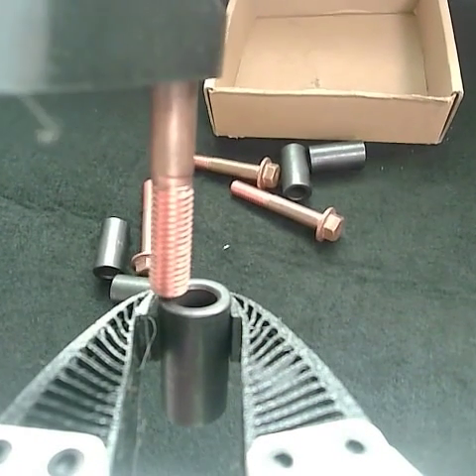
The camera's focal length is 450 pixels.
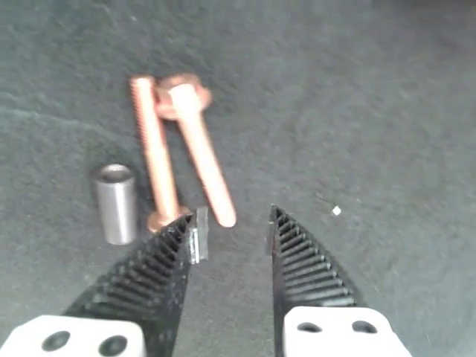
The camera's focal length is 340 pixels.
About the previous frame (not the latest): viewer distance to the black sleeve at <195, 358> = 12.0 cm
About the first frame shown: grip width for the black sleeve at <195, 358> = 2.0 cm
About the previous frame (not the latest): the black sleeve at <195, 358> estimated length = 4.3 cm
